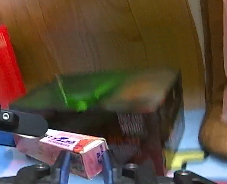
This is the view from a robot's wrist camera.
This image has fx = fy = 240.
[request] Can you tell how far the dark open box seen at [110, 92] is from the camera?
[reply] 10.7 inches
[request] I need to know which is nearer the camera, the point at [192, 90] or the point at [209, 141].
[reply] The point at [209, 141]
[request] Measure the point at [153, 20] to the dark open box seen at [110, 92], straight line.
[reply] 6.2 inches
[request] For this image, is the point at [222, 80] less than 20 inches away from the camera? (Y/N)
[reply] Y
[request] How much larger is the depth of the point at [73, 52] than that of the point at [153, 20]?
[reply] 3.6 inches
